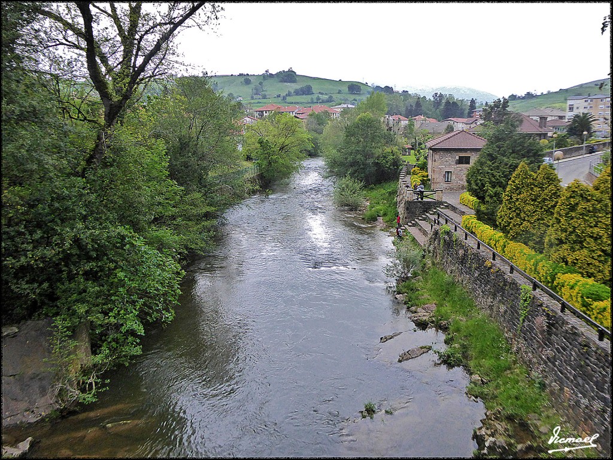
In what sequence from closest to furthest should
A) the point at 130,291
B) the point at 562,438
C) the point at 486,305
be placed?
the point at 562,438 → the point at 130,291 → the point at 486,305

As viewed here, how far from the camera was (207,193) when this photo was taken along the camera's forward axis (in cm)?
2048

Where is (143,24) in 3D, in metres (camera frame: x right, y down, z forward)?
(-4.52, -5.72, 10.80)

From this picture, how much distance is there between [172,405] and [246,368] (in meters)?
2.12

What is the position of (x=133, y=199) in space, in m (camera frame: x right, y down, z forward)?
(-4.72, -0.84, 10.57)

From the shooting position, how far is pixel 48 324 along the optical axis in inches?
331

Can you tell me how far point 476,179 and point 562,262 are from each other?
10.5 m

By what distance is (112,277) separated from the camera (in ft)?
29.8

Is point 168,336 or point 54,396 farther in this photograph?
point 168,336

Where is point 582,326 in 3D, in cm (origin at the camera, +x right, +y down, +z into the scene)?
(520, 181, 732)

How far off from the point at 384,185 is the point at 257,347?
88.1ft

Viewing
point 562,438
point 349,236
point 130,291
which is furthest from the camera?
point 349,236

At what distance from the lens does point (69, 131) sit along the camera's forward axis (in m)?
9.13

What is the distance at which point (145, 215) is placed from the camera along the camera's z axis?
1112cm

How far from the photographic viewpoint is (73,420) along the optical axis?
8195 millimetres

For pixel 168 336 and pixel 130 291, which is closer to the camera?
pixel 130 291

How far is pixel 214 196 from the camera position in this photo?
20.6m

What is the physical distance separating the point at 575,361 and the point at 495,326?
11.6 feet

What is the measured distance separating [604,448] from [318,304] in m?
8.96

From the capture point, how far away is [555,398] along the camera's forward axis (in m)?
7.80

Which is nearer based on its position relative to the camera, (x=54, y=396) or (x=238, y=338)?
(x=54, y=396)

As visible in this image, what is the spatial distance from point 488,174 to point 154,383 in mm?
16127

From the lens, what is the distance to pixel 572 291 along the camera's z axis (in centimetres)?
805
